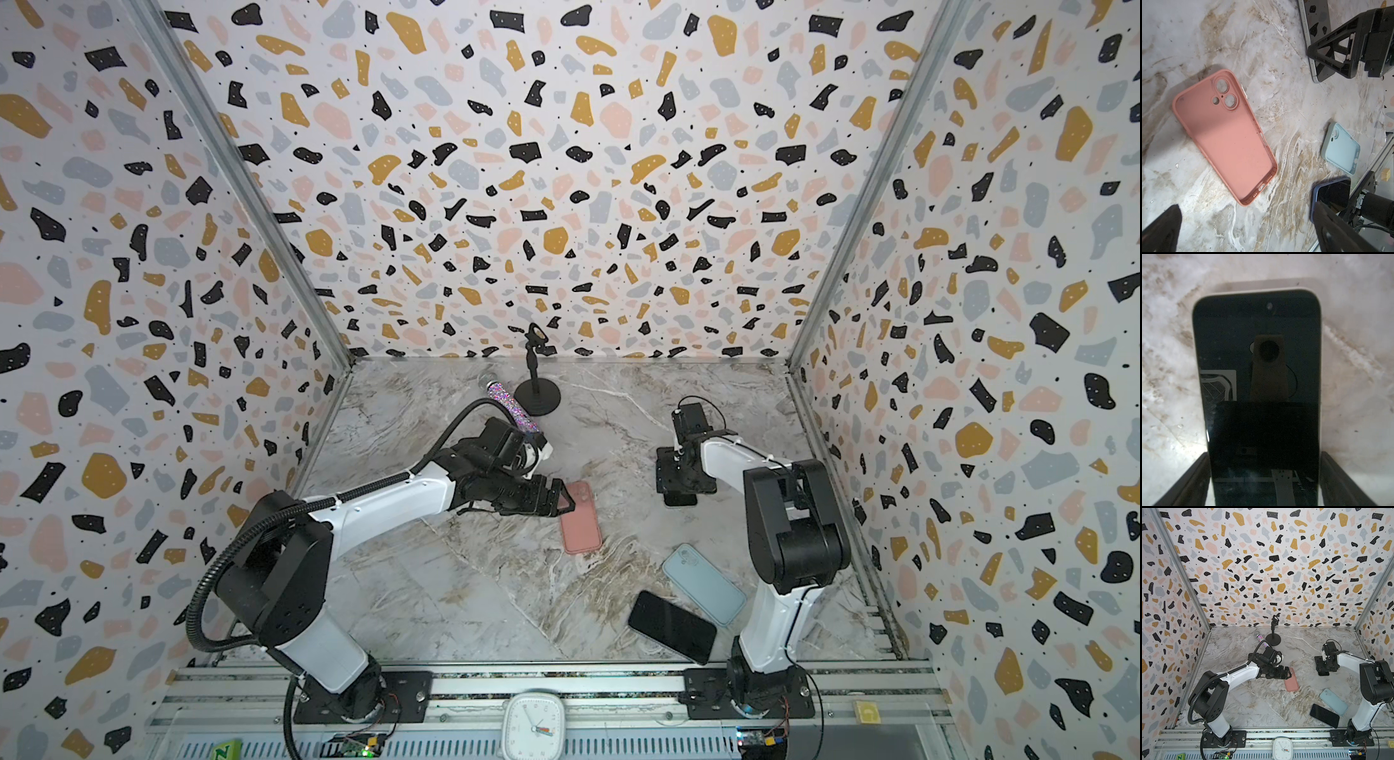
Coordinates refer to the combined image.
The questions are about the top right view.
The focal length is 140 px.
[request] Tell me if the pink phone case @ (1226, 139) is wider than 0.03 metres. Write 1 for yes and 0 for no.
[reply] 1
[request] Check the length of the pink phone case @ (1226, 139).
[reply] Best guess, 0.157 metres.
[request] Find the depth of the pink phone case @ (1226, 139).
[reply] About 0.172 metres.
